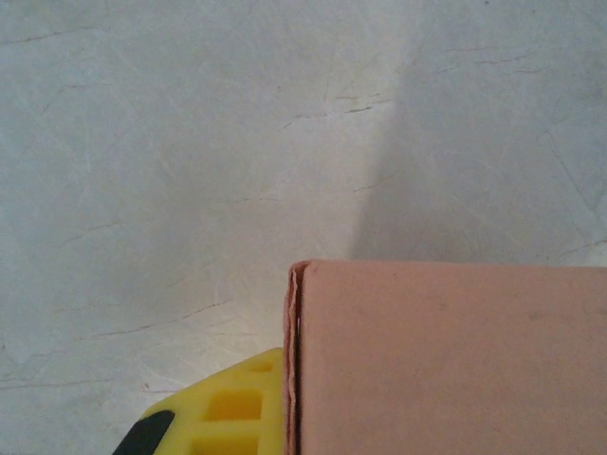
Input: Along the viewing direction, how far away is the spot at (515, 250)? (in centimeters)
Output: Roughly 15.1 cm.
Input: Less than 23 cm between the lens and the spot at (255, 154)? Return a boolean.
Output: True
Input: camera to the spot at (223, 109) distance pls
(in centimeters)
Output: Roughly 11.9 cm.
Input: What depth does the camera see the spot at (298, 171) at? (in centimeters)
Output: Roughly 12.6 cm.
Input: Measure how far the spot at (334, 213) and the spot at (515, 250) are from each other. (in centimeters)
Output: Roughly 8.0 cm.
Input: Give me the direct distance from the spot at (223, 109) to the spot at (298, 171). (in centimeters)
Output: Roughly 3.1 cm.
